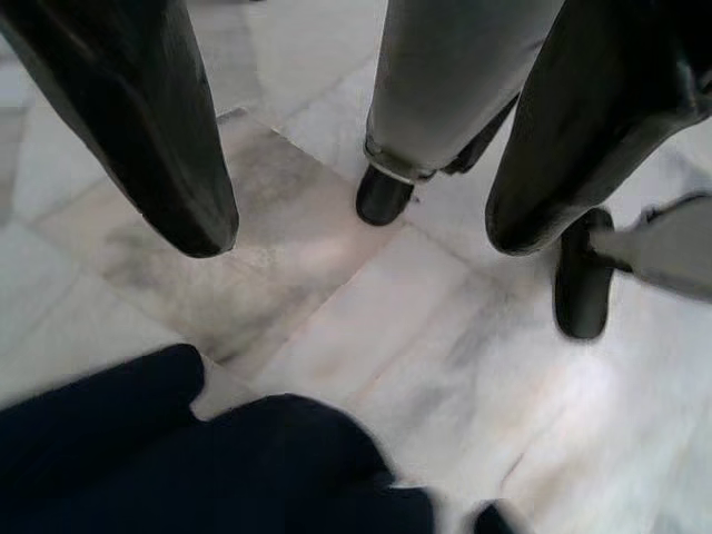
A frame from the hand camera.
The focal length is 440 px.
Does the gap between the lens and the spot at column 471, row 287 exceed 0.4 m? yes
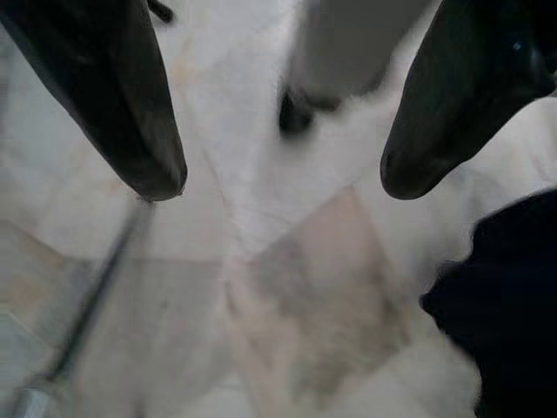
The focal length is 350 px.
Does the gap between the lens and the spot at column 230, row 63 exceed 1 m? no
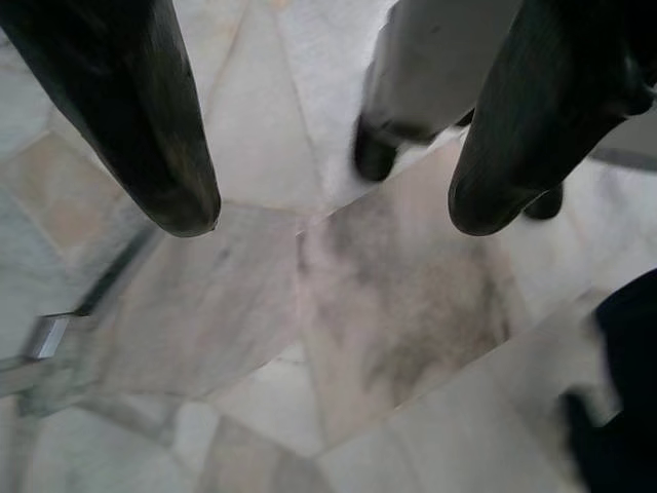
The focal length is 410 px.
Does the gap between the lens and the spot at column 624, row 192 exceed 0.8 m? no
